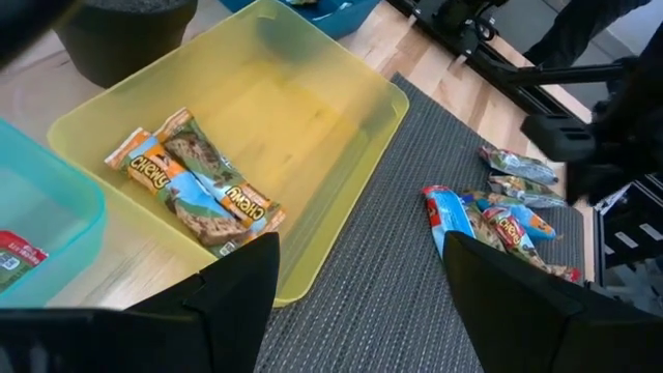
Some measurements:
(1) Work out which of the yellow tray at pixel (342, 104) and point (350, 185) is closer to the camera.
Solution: Point (350, 185)
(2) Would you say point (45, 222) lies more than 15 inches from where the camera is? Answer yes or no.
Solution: No
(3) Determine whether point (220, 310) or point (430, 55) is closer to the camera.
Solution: Point (220, 310)
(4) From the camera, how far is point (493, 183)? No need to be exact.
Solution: Approximately 17 inches
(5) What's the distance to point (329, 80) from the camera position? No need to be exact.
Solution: Approximately 15 inches
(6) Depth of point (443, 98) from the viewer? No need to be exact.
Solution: Approximately 20 inches
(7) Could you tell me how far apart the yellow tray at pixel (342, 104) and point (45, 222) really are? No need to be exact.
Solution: Approximately 12 inches
